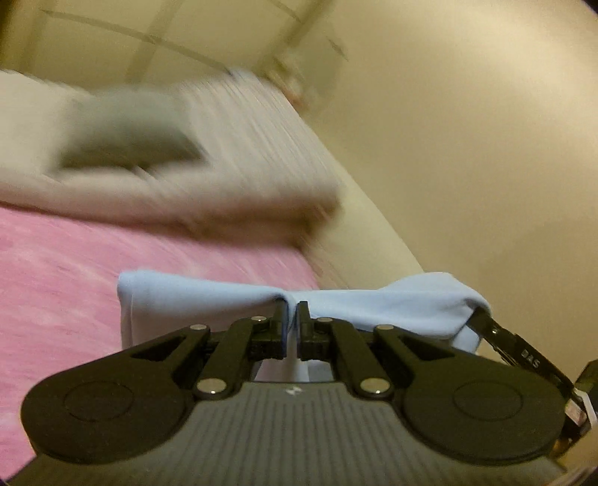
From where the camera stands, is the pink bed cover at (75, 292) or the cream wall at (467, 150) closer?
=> the pink bed cover
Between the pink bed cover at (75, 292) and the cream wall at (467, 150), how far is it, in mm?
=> about 1156 millimeters
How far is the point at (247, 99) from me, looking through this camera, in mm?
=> about 898 millimeters
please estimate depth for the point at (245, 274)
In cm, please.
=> about 78.5 centimeters
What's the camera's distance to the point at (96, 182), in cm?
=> about 51.8 centimeters
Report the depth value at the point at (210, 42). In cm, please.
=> about 137.3 centimeters
